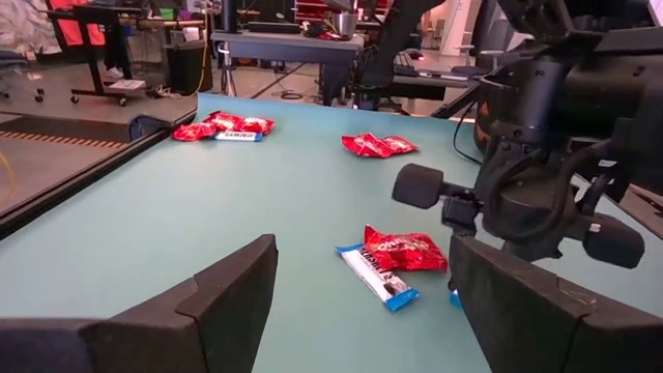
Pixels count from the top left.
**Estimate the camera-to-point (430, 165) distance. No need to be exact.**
about 568 mm

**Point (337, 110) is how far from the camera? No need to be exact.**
about 806 mm

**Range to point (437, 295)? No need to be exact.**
about 302 mm

